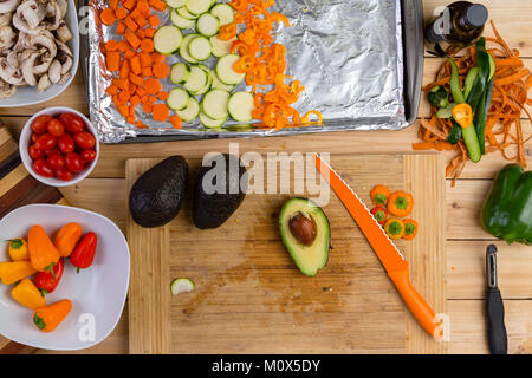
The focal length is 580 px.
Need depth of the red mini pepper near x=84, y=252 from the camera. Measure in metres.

0.807 m, roughly.

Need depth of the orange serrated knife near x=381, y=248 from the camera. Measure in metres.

0.831 m, roughly.

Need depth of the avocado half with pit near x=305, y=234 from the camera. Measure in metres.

0.794 m, roughly.

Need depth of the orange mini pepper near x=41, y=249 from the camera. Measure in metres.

0.784 m, roughly.

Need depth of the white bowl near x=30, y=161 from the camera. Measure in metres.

0.799 m, roughly.

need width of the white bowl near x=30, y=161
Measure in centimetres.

Maybe 10.8 cm.

